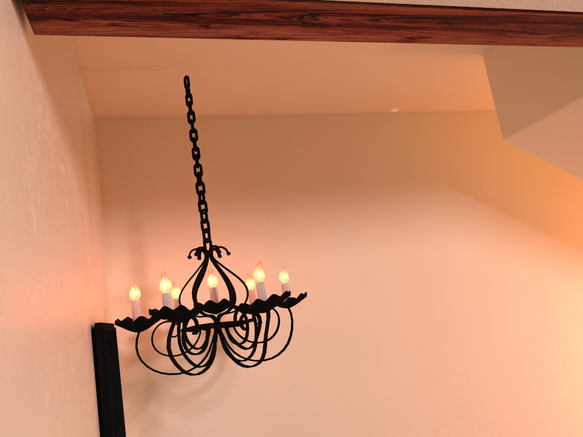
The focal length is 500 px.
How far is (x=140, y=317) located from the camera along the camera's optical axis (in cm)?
153

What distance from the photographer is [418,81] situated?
2.18 meters

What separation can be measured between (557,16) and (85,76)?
58.1 inches

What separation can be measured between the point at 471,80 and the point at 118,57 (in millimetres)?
1492

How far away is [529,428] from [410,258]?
965 mm

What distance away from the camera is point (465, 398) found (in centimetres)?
228

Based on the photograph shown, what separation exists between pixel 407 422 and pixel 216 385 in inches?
33.7

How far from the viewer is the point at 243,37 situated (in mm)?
999

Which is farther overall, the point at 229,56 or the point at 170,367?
the point at 170,367

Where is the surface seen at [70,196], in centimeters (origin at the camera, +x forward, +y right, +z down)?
(122, -53, -10)

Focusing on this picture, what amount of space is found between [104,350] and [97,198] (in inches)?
29.0

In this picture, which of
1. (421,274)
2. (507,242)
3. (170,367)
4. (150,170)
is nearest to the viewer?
(170,367)

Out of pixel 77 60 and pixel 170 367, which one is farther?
pixel 170 367

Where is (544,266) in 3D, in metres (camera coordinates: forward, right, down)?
(2.52, 1.26, 0.14)

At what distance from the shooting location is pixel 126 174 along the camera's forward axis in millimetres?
2094

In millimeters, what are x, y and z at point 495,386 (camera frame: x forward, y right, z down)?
(2330, 943, 684)

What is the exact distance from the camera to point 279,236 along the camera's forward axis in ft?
7.22

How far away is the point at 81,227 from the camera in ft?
4.40

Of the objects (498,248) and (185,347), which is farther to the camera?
(498,248)

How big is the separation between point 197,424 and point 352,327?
29.8 inches

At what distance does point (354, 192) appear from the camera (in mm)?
2339

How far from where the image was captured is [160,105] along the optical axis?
209 cm

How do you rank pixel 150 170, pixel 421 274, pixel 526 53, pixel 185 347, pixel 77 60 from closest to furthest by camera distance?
1. pixel 185 347
2. pixel 77 60
3. pixel 526 53
4. pixel 150 170
5. pixel 421 274
